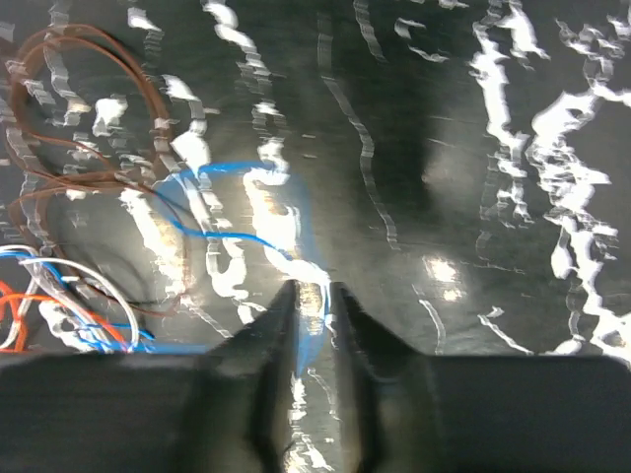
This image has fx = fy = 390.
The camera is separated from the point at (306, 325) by 22.4 cm.
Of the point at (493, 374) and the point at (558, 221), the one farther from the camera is the point at (558, 221).
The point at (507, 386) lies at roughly 3.2 cm from the camera.
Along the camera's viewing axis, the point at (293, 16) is 16.8 cm out.
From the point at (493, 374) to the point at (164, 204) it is 20.7 cm.
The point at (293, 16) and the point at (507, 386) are 17.7 cm apart.
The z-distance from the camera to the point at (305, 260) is 20.9 cm.
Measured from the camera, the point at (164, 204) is 21.2 cm away.
